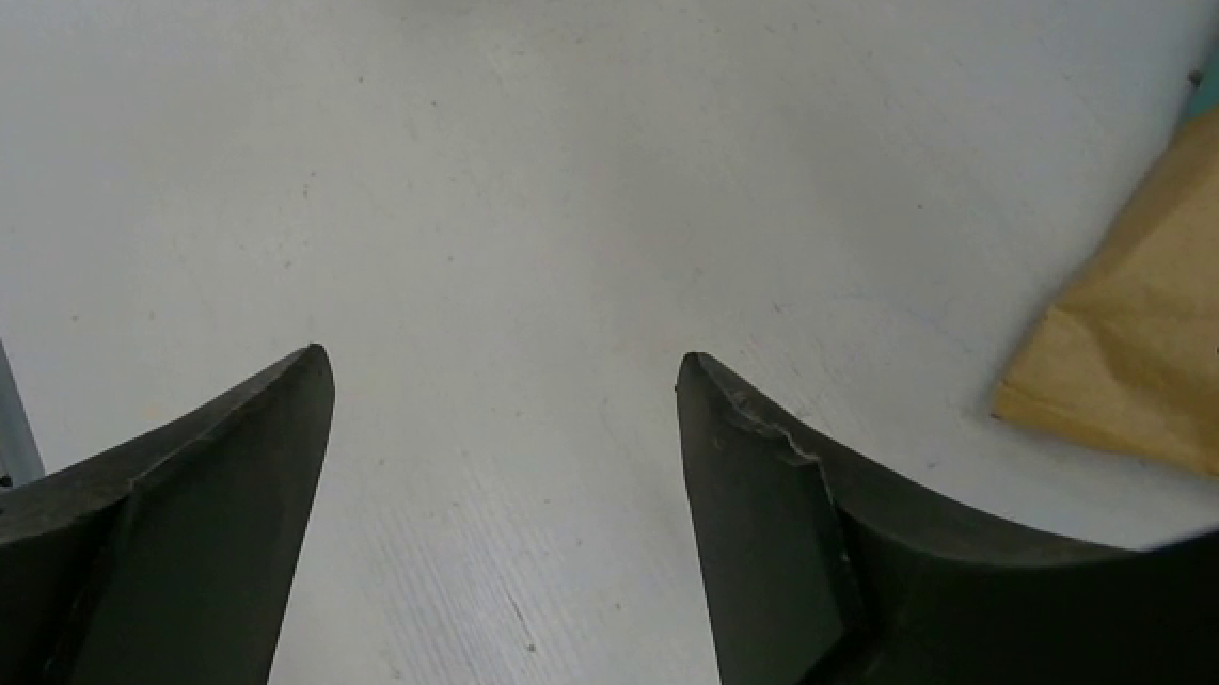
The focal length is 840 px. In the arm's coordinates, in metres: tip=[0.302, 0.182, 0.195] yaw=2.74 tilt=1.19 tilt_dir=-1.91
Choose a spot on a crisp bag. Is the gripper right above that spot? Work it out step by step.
Crisp bag: at (1134, 329)
Spot straight below the gripper: (591, 460)
Gap right in the image ≈ 0.183 m
Gap up in the image ≈ 0.037 m
Image right, in the arm's axes = (cos(yaw), sin(yaw)) = (cos(2.74), sin(2.74)) = (-0.920, 0.391)
Image up, in the arm's axes = (-sin(yaw), cos(yaw)) = (-0.391, -0.920)
Move = gap right × image right + gap up × image up = 0.183 × (-0.920, 0.391) + 0.037 × (-0.391, -0.920) = (-0.183, 0.038) m
Goal = tip + move = (0.302, 0.182) + (-0.183, 0.038) = (0.119, 0.220) m
Length of the move = √((-0.183)² + 0.038²) = 0.187 m
Lined up (within 0.02 m)? 0.187 ≥ 0.02, so no
